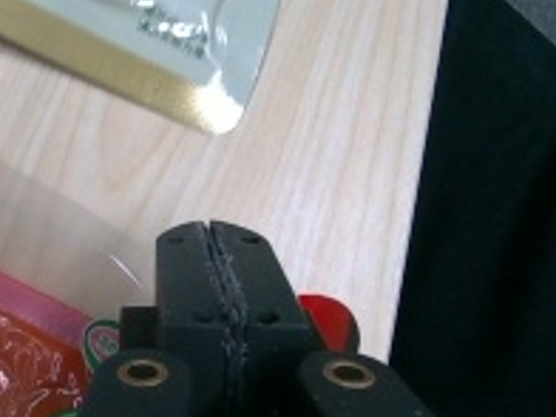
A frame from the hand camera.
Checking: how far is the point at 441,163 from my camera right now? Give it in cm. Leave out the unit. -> 24.7
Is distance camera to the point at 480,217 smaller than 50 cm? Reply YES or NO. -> YES
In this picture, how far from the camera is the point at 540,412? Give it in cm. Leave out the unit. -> 21.2
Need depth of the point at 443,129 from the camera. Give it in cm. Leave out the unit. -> 25.4
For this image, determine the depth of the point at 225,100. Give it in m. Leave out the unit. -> 0.149
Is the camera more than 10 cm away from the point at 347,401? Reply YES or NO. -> NO
